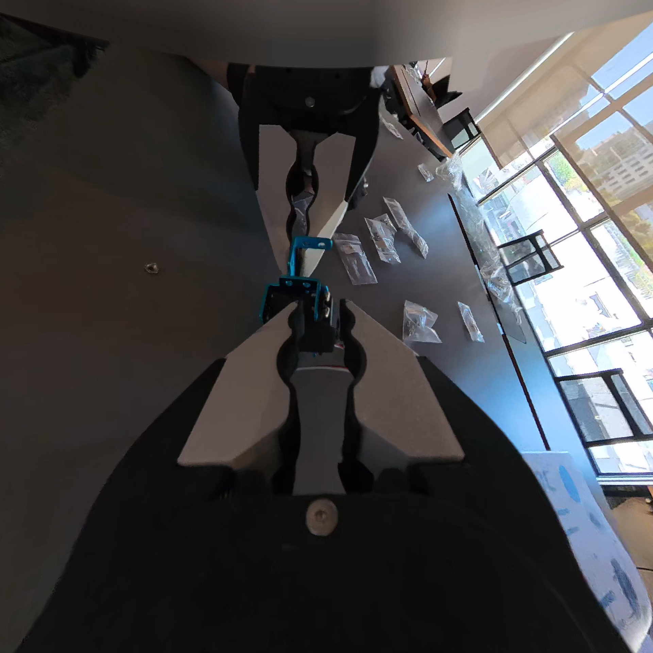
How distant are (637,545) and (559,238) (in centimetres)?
377.1

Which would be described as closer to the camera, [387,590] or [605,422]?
[387,590]

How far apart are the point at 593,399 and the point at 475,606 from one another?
8.367 ft

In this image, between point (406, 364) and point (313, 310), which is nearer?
point (406, 364)

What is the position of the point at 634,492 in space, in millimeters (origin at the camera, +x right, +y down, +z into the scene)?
(2720, 1469, 2417)

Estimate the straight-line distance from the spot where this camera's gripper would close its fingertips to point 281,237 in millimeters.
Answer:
60

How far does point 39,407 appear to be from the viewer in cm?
11.2

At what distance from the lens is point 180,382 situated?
0.480ft

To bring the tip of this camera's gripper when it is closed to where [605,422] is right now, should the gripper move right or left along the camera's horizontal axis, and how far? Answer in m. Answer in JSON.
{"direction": "right", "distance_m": 1.795}

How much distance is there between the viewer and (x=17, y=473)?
102 millimetres

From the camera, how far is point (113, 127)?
0.609 ft

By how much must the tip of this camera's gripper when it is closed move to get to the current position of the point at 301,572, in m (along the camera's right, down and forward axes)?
(-0.002, 0.052, -0.110)

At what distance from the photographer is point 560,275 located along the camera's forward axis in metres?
3.103

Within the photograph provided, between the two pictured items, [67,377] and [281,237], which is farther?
[281,237]

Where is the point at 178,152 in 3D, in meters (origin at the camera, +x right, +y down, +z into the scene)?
(-0.114, -0.134, 0.211)

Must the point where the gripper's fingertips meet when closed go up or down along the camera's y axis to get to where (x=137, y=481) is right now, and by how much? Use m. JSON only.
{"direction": "down", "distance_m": 0.047}

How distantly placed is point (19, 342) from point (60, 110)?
152 mm

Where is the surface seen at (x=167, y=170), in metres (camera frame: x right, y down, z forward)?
(-0.115, -0.112, 0.198)

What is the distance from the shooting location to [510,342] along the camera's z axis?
48.8 centimetres

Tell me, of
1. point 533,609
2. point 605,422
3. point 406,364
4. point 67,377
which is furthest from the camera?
point 605,422

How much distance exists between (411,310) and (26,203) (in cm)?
30.8

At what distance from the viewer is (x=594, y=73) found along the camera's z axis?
3.161 meters

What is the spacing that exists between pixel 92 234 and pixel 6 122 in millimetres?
70

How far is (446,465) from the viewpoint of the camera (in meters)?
0.063

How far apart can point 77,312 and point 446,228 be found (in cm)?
56.8

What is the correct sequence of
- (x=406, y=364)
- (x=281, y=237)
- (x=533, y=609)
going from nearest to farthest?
(x=533, y=609), (x=406, y=364), (x=281, y=237)

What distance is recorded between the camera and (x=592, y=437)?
1.761 m
